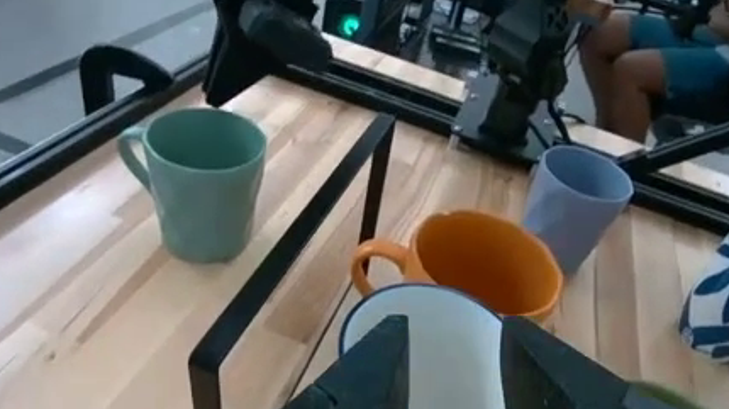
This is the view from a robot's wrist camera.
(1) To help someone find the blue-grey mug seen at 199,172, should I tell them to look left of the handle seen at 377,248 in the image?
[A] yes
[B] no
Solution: [A] yes
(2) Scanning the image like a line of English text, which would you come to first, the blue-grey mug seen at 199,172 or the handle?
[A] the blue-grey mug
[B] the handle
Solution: [A] the blue-grey mug
